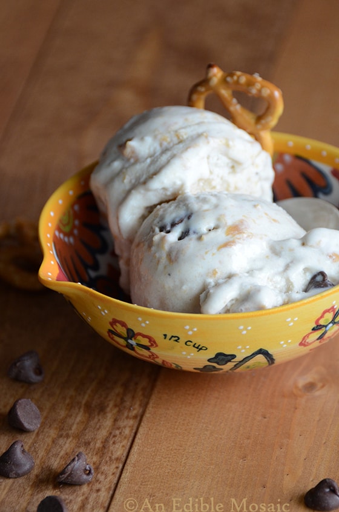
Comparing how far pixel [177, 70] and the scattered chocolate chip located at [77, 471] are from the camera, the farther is pixel [177, 70].
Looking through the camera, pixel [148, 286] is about 31.1 cm away.
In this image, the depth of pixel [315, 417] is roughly 31.2 cm.
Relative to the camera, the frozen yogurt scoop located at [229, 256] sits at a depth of 30.1 cm.
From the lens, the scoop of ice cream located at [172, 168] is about 32.2 cm away.
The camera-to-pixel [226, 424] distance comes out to 31.2 cm.
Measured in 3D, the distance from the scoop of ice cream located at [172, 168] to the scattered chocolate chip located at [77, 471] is 9.6 cm.
